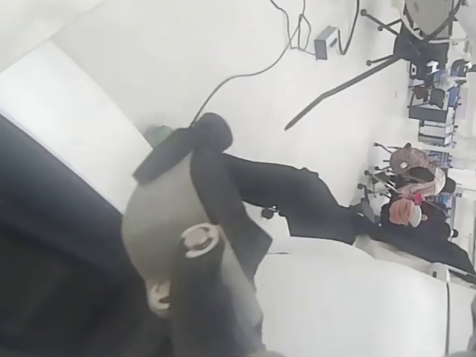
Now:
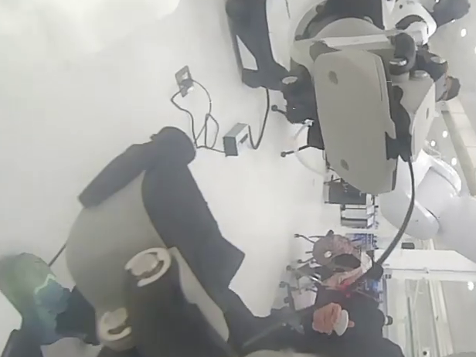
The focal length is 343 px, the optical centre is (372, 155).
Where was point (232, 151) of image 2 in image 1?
[322, 54]
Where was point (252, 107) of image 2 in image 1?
[342, 10]
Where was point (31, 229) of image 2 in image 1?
[165, 106]
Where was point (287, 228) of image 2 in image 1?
[368, 136]
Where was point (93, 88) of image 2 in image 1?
out of view
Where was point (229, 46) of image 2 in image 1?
out of view
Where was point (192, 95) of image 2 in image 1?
out of view
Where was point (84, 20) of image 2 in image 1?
out of view
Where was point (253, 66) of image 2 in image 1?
out of view
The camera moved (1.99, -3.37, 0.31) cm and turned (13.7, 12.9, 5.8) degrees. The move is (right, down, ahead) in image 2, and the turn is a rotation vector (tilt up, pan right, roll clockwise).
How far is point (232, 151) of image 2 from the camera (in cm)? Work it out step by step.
Match in image 1: (322, 54)
Lens distortion: small
Without the rotation = (322, 54) rotated by (-13.7, -12.9, -5.8) degrees = (236, 145)
Shift in y = 145 − 151 = -6 px, too small to triangulate
Depth ≈ 219.4 cm
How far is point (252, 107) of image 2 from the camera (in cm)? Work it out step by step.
Match in image 1: (342, 10)
Lens distortion: small
Without the rotation = (342, 10) rotated by (-13.7, -12.9, -5.8) degrees = (255, 102)
Shift in y = 102 − 107 = -5 px, too small to triangulate
Depth ≈ 253.9 cm
